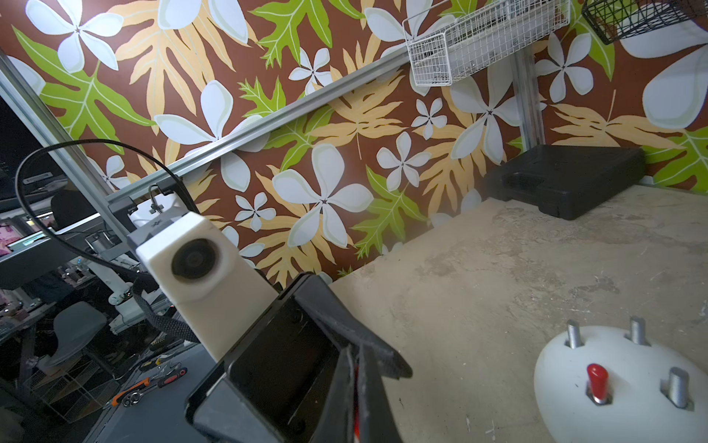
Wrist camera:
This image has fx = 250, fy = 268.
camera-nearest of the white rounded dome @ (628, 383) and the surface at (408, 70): The white rounded dome @ (628, 383).
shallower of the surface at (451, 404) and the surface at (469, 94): The surface at (451, 404).
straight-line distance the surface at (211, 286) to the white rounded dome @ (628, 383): 283 millimeters.
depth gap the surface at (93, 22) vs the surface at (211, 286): 335 millimeters.
